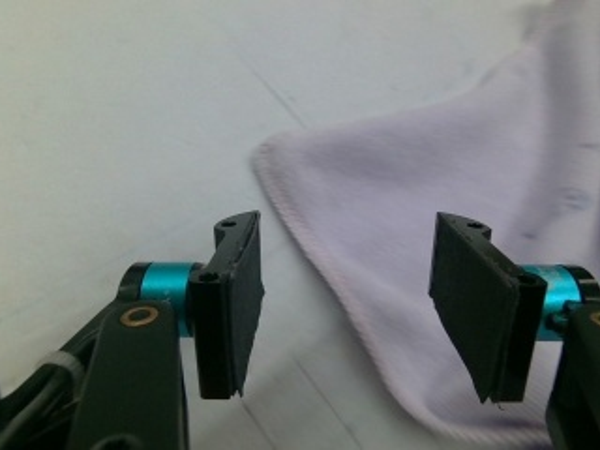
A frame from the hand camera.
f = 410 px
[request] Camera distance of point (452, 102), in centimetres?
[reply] 21 cm
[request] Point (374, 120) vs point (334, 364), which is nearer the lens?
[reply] Point (334, 364)
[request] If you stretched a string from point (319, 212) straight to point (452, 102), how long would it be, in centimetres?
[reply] 11 cm
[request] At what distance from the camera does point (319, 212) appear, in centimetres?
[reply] 15 cm
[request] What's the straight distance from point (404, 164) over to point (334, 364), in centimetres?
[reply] 9 cm
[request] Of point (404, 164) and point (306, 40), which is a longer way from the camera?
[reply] Point (306, 40)
